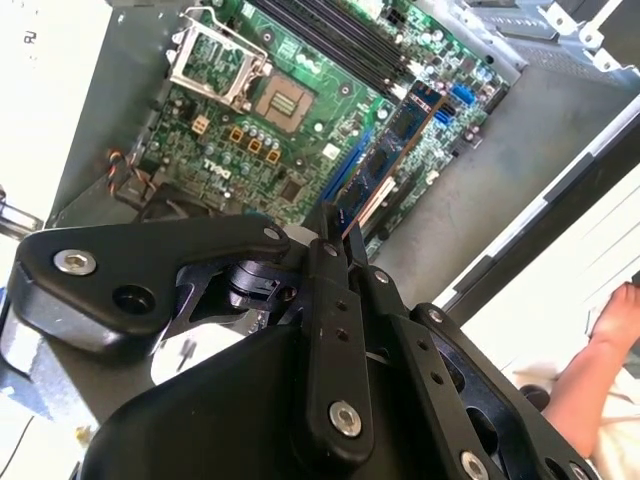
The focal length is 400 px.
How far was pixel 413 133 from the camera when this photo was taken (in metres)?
0.130

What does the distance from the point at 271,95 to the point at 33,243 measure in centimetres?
28.8

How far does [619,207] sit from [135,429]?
505 millimetres

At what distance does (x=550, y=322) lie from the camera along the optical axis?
504 millimetres

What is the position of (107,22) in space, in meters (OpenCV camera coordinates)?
(-0.097, -0.100, 0.180)

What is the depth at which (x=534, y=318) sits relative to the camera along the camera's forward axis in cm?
50.0

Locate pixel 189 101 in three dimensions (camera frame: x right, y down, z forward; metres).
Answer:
(-0.110, -0.117, 0.334)

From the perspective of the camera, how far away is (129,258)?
7.8cm

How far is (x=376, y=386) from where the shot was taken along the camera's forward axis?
8.3 centimetres

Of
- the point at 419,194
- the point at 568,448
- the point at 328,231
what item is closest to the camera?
the point at 568,448

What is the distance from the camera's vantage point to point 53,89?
19.4 cm

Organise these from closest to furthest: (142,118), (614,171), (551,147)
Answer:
1. (614,171)
2. (551,147)
3. (142,118)

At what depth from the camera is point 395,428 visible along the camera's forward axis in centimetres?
7.4

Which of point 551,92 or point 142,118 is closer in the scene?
point 551,92

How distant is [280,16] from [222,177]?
146 millimetres

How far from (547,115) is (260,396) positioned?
30.0 cm

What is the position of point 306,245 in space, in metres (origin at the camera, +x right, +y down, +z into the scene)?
(-0.004, 0.002, 0.133)

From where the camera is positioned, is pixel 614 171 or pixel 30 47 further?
pixel 614 171

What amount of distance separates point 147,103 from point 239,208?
4.79 inches

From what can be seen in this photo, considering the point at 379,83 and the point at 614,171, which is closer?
the point at 614,171

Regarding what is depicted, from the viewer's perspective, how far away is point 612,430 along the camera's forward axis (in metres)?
0.704

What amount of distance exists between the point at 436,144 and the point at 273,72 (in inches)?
6.17

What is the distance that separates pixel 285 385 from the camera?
0.241ft
